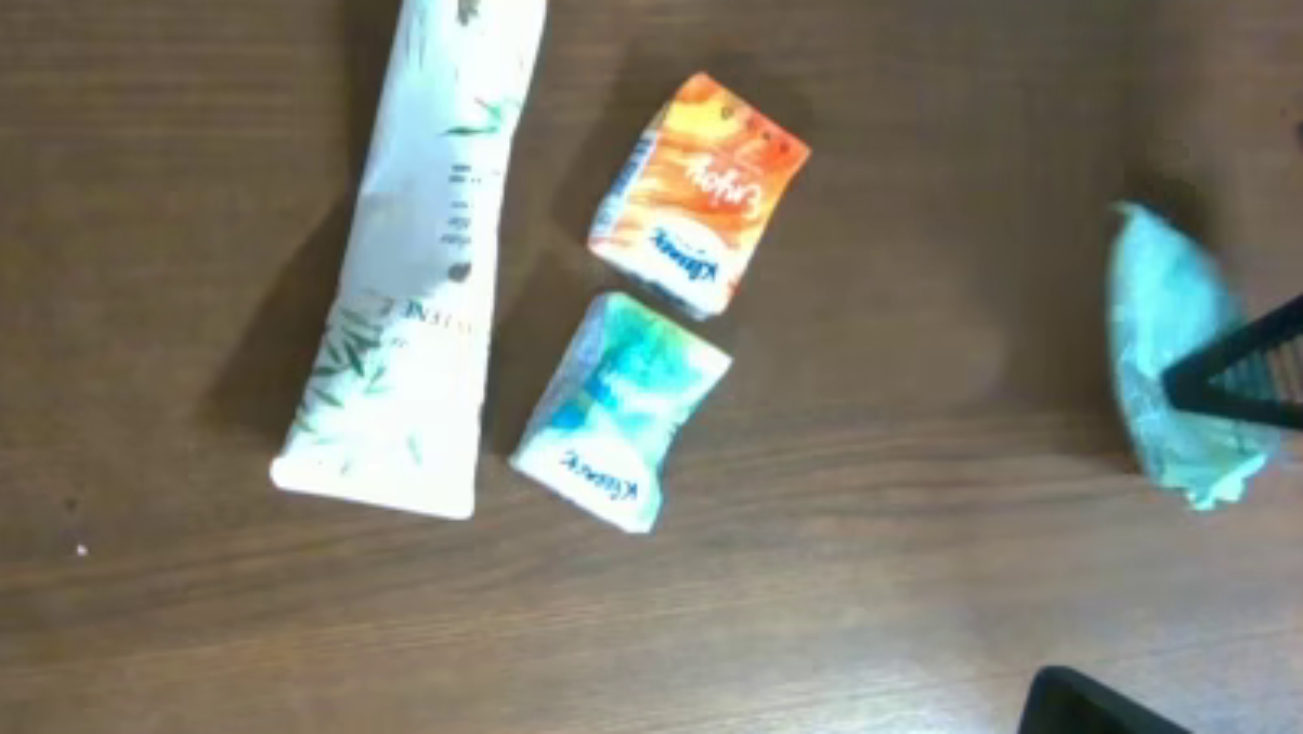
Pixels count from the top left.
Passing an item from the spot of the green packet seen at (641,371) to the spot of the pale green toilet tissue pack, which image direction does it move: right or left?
right

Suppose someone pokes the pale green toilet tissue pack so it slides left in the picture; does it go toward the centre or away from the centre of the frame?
toward the centre

